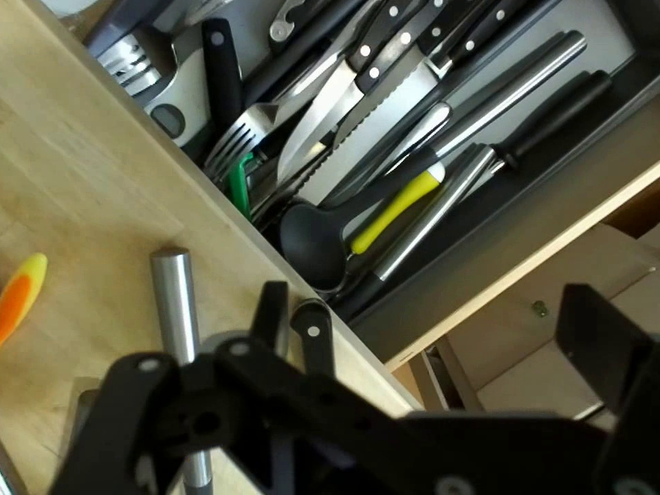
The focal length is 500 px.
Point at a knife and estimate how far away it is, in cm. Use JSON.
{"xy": [341, 93], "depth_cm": 43.6}
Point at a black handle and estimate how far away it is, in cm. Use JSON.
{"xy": [583, 90], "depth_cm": 44.7}
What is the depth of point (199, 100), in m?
0.436
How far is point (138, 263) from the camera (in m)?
0.302
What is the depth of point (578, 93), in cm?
44.8
